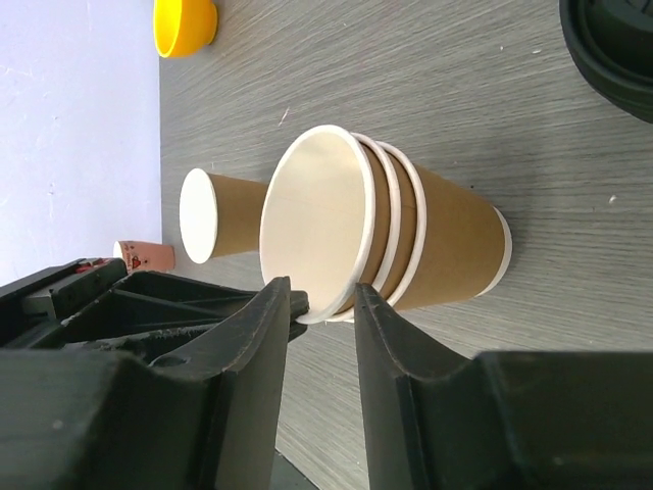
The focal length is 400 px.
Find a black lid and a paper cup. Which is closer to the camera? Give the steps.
Black lid: pixel (608, 33), depth ≈ 13.3 cm
Paper cup: pixel (220, 206), depth ≈ 34.4 cm
Depths: 13.3 < 34.4
Closer: black lid
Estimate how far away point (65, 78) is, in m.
0.70
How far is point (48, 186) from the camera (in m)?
0.71
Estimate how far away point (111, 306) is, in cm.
15.5
